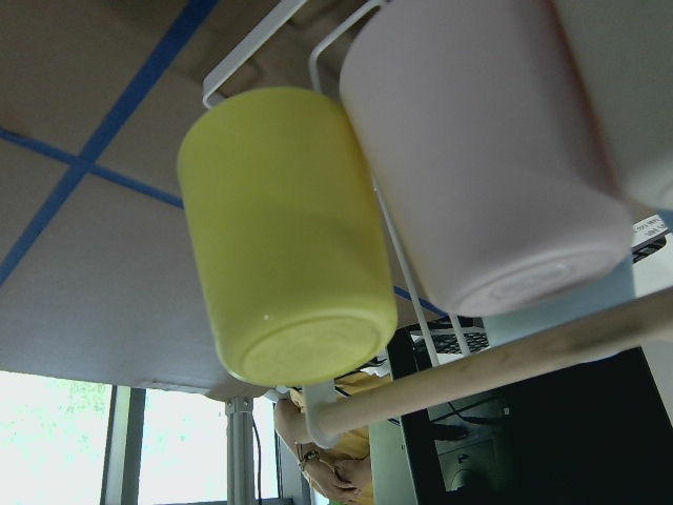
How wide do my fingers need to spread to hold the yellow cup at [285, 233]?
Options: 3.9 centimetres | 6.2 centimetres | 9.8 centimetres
6.2 centimetres
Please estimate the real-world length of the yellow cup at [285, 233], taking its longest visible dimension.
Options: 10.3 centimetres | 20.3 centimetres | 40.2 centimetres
10.3 centimetres
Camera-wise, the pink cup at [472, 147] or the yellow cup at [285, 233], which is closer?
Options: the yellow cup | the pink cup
the pink cup
